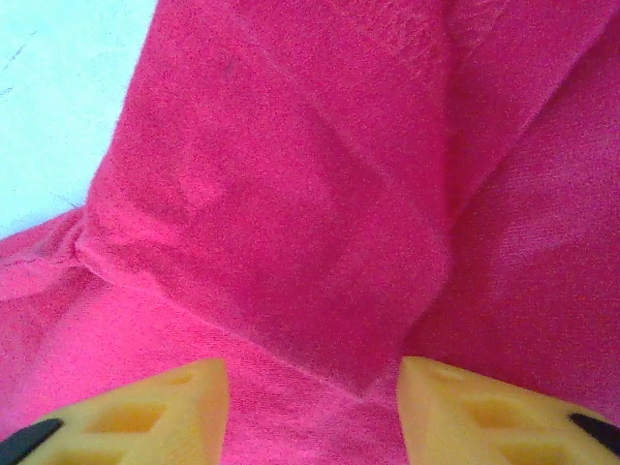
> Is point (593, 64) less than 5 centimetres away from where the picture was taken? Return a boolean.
False
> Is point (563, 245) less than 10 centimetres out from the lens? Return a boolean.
True
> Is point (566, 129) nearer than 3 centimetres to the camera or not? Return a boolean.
False
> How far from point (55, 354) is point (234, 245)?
11.1 centimetres.
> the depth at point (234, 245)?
10.1 centimetres.
